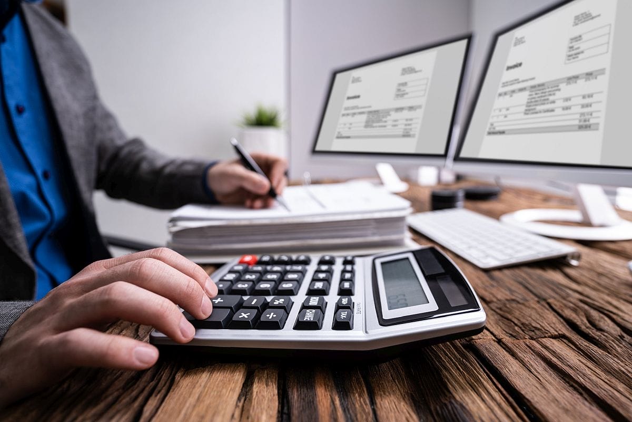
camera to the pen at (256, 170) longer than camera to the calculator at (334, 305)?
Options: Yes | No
Yes
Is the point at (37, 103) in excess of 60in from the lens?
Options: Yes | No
No
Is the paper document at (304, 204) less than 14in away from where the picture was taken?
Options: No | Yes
No
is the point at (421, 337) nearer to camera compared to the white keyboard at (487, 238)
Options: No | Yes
Yes
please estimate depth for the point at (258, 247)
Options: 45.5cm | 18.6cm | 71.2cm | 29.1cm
45.5cm
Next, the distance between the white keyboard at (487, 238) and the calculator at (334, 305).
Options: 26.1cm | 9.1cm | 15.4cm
26.1cm
